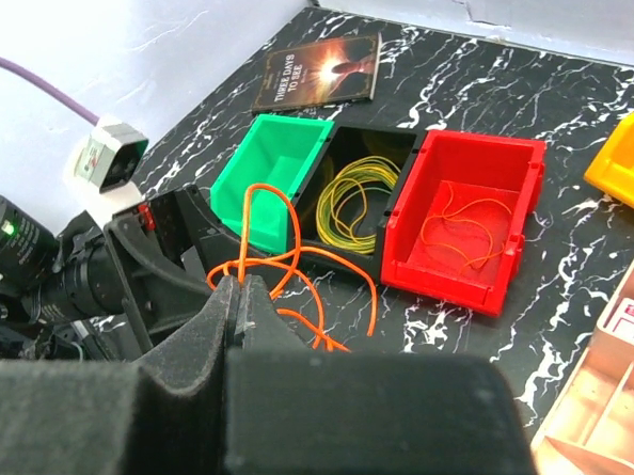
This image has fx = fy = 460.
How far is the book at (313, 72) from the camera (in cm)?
80.5
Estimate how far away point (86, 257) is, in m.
0.33
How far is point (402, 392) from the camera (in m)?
0.03
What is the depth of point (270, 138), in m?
0.66
